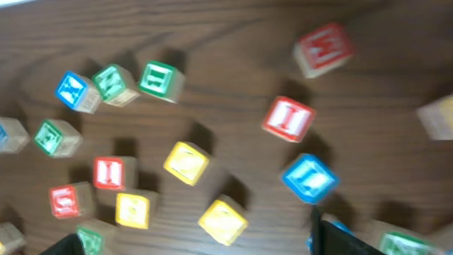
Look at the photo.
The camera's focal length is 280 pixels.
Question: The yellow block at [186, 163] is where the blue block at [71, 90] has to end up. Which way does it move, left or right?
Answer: Right.

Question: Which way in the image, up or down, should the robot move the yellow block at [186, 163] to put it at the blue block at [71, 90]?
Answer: Up.

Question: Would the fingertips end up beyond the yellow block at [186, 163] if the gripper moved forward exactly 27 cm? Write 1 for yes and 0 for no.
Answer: 1

